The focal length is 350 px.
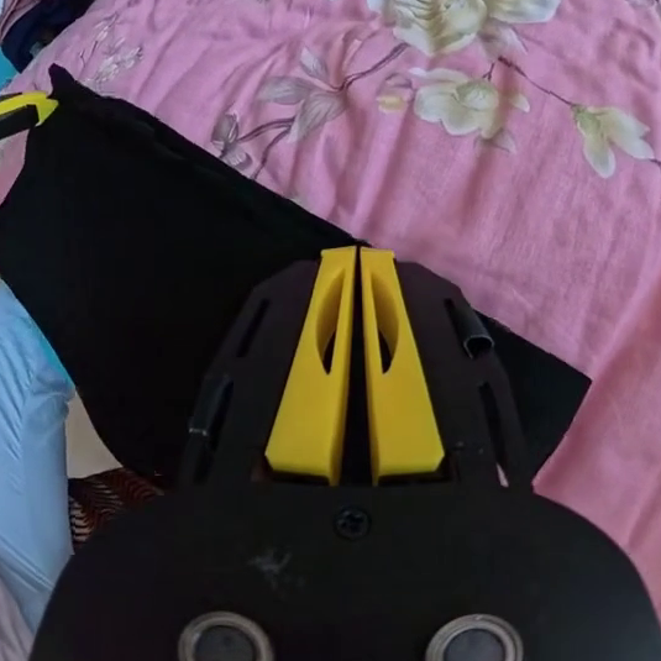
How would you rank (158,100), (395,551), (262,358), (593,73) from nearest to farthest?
(395,551), (262,358), (593,73), (158,100)

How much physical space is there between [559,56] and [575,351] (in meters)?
0.182

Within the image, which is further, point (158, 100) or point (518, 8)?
point (158, 100)

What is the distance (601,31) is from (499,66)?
0.302ft

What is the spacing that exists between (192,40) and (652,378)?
0.431 meters

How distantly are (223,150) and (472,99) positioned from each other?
0.170m

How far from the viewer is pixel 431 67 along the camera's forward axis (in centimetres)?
16.8

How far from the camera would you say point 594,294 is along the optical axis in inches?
5.47

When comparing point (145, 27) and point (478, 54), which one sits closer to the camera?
point (478, 54)

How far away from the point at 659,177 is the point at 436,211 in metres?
0.134

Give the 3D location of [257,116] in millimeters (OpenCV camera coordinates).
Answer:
(-53, -145, 207)

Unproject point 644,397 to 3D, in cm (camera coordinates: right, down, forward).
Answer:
(15.4, 4.3, 13.1)

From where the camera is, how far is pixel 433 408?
0.234 ft

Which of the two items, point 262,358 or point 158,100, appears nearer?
point 262,358

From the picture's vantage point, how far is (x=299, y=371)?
7.9 centimetres

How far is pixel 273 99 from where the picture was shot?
20.3 centimetres

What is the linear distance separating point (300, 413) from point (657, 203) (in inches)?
8.01

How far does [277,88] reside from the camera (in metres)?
0.203

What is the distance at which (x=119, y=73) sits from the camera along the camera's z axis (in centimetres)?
25.4

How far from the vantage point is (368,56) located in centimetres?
18.2

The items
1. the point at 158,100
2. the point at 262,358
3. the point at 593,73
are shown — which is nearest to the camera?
the point at 262,358

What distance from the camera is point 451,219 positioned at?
0.163 m

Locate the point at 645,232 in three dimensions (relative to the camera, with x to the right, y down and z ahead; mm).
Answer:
(163, -41, 128)
